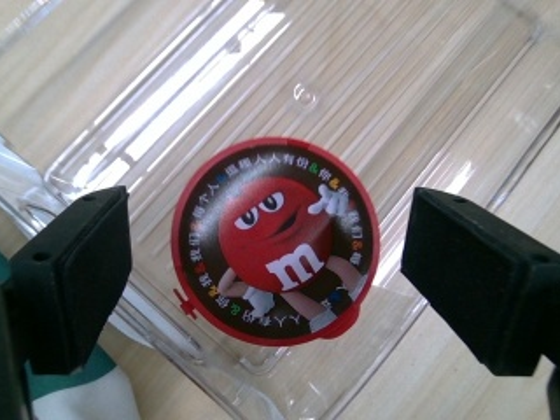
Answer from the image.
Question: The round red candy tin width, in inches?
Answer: 2.4in

